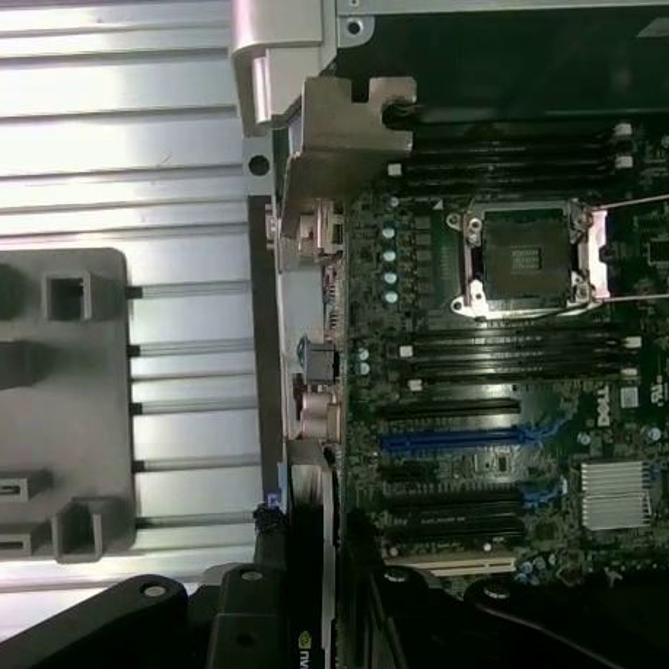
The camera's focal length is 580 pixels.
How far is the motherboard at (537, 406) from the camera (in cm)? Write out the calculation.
Real size ~ 30.2 cm
Endpoints: (529, 125), (542, 582)
Apparent size = sqrt((542 - 529)**2 + (582 - 125)**2) = 457 px
Depth = focal length * real size / apparent size = 580 * 30.2 / 457 = 38.3 cm
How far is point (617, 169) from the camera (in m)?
0.366
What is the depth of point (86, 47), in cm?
38.6
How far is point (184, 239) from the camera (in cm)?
39.2
